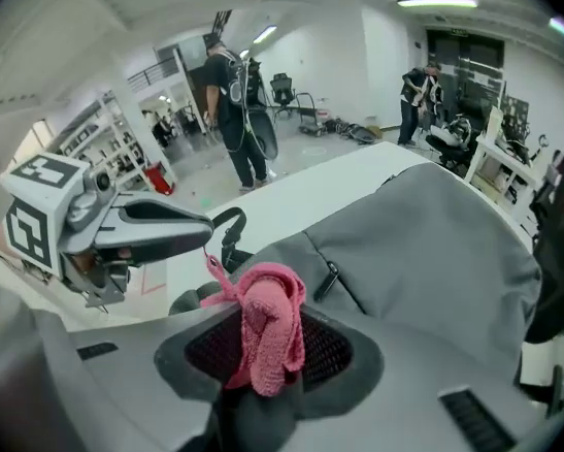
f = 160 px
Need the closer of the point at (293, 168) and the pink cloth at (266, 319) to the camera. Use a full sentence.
Of the point at (293, 168) and the pink cloth at (266, 319), nearest the camera position is the pink cloth at (266, 319).
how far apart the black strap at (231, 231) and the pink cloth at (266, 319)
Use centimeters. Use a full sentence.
The real-world distance between the black strap at (231, 231) and the pink cloth at (266, 319) is approximately 23.8cm.
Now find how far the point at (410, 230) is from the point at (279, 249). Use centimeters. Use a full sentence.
The point at (279, 249) and the point at (410, 230) sit about 15.4cm from each other.
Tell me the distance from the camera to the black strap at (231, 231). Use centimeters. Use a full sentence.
The black strap at (231, 231) has a depth from the camera of 28.8cm.
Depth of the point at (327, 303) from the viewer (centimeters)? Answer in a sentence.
The distance from the camera to the point at (327, 303) comes out to 12.9cm.
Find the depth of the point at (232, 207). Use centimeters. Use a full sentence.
The range from the camera to the point at (232, 207) is 33.5cm.
